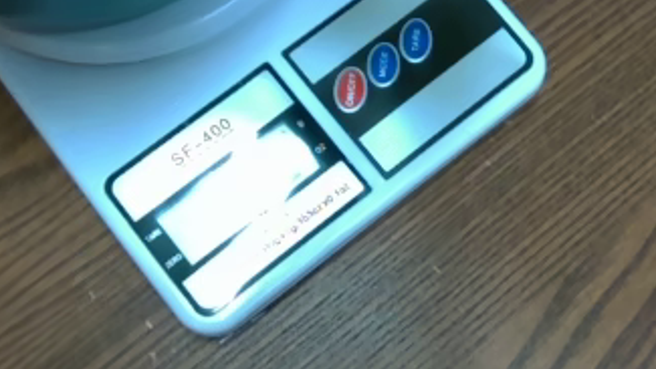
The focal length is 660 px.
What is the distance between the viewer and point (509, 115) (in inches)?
9.26

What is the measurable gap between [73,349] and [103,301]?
0.018 meters

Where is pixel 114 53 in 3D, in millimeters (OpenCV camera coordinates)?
(-69, -42, 217)

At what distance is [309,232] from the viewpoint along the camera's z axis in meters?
0.209

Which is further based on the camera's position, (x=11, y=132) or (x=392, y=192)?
(x=11, y=132)

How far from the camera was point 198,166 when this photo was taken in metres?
0.213

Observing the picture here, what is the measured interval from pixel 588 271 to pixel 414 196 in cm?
6.3

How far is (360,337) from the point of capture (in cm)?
21.2

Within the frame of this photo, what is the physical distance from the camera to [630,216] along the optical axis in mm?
222

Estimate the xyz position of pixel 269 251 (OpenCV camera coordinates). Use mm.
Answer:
(-18, 21, 207)

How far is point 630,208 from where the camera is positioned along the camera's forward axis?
223 mm

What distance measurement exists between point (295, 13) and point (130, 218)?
8.8 centimetres

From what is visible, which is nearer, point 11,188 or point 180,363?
point 180,363

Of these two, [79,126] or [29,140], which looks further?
[29,140]

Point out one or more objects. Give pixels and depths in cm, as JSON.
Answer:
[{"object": "display", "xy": [237, 200], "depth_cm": 21.1}]

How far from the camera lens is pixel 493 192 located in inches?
8.92

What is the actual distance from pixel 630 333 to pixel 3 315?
20.9 centimetres

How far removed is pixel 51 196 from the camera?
23.2 cm
